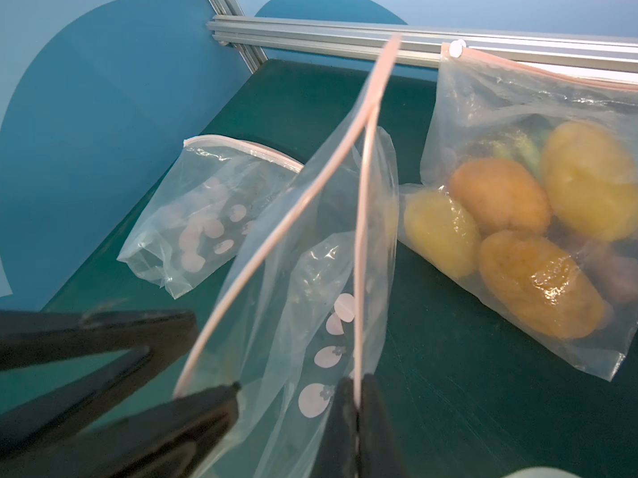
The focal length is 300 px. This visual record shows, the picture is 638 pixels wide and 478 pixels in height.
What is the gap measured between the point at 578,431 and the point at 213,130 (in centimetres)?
60.8

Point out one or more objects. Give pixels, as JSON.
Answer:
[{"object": "clear zipper bag", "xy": [307, 277]}]

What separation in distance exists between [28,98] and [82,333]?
1.719ft

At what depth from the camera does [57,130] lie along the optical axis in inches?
18.88

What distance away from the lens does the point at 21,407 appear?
99mm

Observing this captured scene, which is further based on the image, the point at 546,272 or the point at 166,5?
the point at 166,5

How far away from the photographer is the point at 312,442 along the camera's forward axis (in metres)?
0.261

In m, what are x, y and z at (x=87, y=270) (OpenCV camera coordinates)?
(-0.348, 0.043, 0.500)

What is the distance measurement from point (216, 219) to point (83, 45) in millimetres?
324

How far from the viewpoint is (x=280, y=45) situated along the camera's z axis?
1.652ft

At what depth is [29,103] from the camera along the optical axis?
0.450 meters

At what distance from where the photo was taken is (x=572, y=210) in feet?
0.676

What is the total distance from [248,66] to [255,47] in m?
0.050

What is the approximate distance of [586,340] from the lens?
19.3cm

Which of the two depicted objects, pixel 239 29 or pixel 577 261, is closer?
pixel 577 261

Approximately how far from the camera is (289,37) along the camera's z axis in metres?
0.480

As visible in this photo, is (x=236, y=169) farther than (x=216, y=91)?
No

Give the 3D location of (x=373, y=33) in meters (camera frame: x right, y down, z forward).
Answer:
(0.074, -0.258, 0.391)
